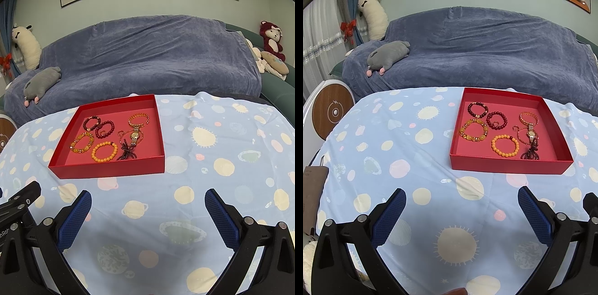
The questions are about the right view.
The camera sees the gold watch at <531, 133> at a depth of 12 in.
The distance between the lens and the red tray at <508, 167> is 9 in.
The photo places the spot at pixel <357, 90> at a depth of 37 in.
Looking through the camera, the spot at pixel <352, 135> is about 15 in away.
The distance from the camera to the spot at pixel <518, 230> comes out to 7 in.
